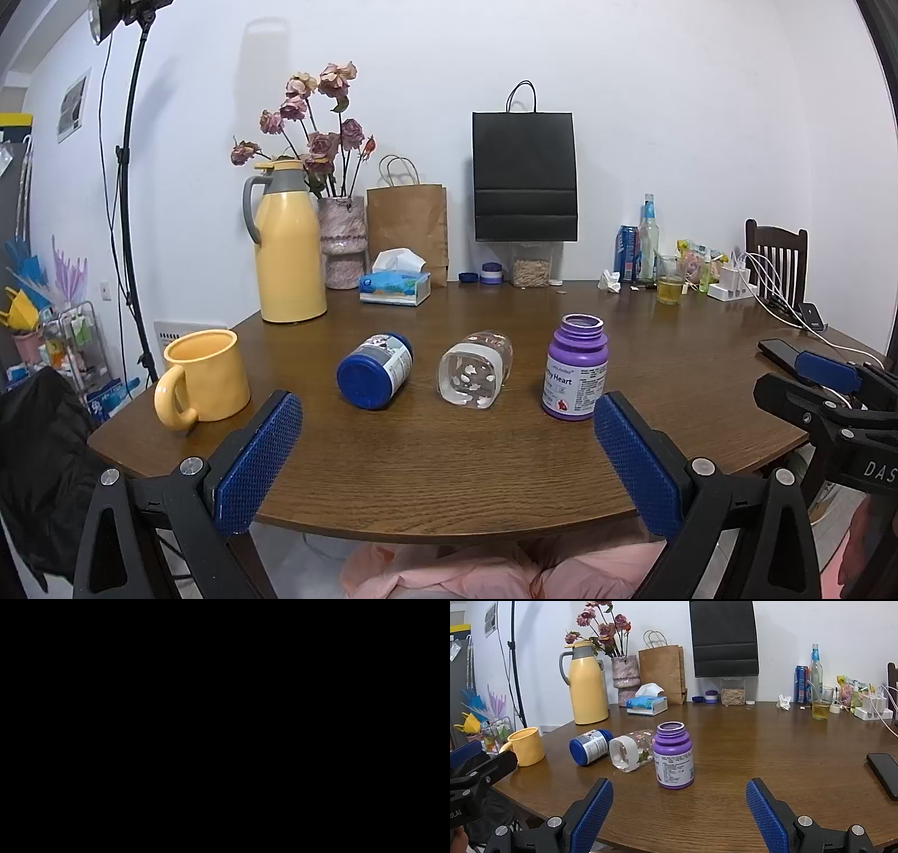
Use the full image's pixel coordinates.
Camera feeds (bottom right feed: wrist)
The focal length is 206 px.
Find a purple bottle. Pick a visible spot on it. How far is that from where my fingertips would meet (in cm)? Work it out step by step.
Where the fingertips would meet: pixel (681, 779), depth ~ 12.9 cm
Purple bottle: pixel (674, 756), depth ~ 29.7 cm
Ahead = object depth - fingertip depth = 29.7 - 12.9 = 16.8 cm
Right of the fingertips ~ -1.0 cm
Down from the fingertips ~ 1.2 cm
Total distance = sqrt(ahead**2 + right**2 + down**2) = sqrt(16.8**2 + (-1.0)**2 + 1.2**2) = 16.9 cm
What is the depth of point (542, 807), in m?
0.27
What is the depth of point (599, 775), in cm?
36.9
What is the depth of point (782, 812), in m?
0.08
